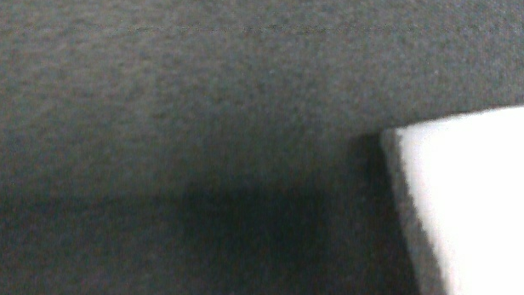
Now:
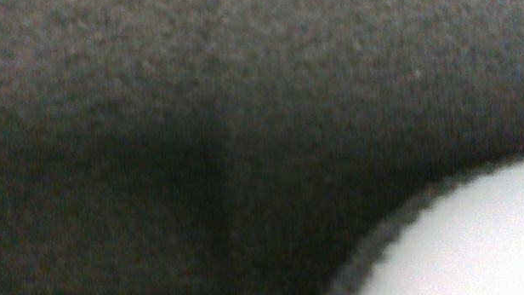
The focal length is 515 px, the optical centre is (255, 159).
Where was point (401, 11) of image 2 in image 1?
[426, 37]
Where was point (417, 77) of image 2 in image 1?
[434, 75]
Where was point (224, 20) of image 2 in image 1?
[325, 38]
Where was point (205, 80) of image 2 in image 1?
[312, 73]
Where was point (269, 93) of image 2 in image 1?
[349, 81]
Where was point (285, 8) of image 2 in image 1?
[360, 33]
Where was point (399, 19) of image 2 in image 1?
[425, 41]
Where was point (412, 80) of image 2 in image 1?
[432, 76]
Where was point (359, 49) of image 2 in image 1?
[402, 57]
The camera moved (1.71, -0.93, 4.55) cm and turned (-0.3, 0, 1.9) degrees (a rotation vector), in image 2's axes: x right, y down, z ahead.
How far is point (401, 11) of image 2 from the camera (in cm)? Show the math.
Match in image 1: (426, 37)
Lens distortion: small
Corrected for the turn = (426, 37) rotated by (0.3, 0, -1.9) degrees = (422, 29)
Shift in x = 422 - 401 = 21 px
Pixels from centre = 422 - 255 = 167 px
Depth = (focal length * move right - pixels from centre * move ahead) / shift = (515 * 1.71 - 167 * 4.55) / 21 = (880.65 - 759.85) / 21 = 120.8 / 21 = 5.8 cm
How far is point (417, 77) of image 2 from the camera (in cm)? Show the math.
Match in image 1: (434, 75)
Lens distortion: small
Corrected for the turn = (434, 75) rotated by (0.3, 0, -1.9) degrees = (431, 66)
Shift in x = 431 - 417 = 14 px
Pixels from centre = 431 - 255 = 176 px
Depth = (focal length * move right - pixels from centre * move ahead) / shift = (515 * 1.71 - 176 * 4.55) / 14 = (880.65 - 800.8) / 14 = 79.85 / 14 = 5.7 cm
